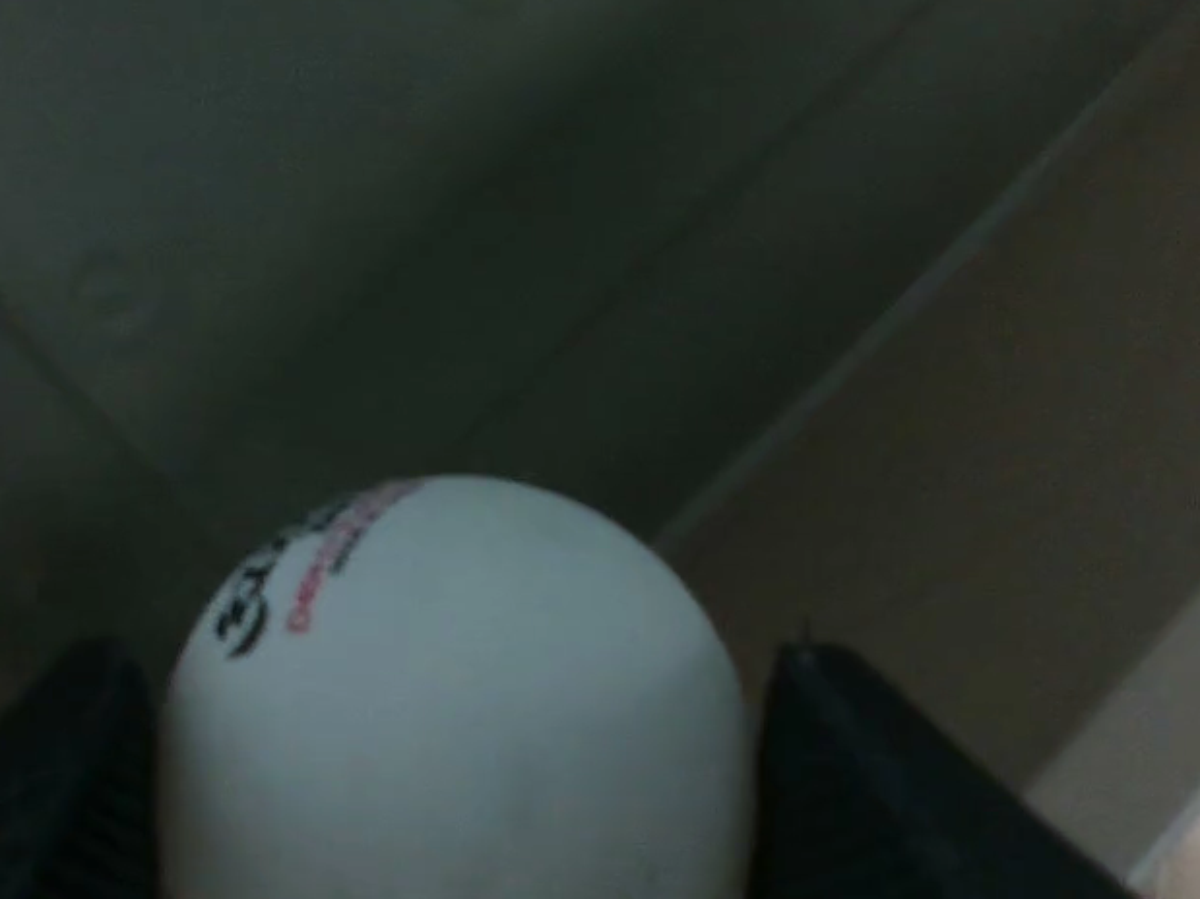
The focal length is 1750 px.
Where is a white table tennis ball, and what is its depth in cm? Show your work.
Position in the image: (456, 793)
Edge pixels: (163, 744), (747, 744)
Apparent size = 747 - 163 = 584 px
Physical size ≈ 3.7 cm
Distance from the camera = focal length · physical size / apparent size = 1750 · 3.7 / 584 = 11.1 cm
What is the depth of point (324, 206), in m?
0.259
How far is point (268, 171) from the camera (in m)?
0.258
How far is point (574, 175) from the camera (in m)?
0.268
